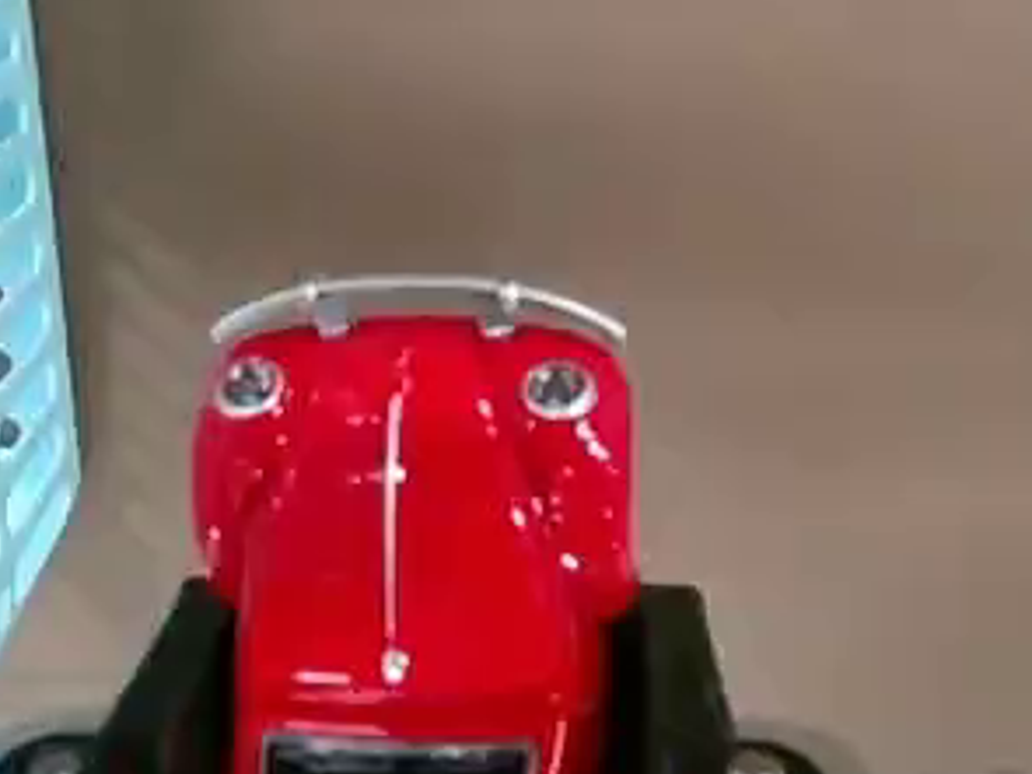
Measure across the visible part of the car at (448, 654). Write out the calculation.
True size ~ 3.6 cm
Edges: (232, 654), (610, 654)
Apparent size = 610 - 232 = 378 px
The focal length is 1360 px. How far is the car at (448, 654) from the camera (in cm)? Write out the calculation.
Depth = focal length * true size / apparent size = 1360 * 3.6 / 378 = 13.0 cm
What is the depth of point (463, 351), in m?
0.136
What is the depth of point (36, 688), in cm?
44.1
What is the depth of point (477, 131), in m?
0.392
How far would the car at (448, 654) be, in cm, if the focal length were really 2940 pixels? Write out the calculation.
Depth = focal length * true size / apparent size = 2940 * 3.6 / 378 = 28.0 cm
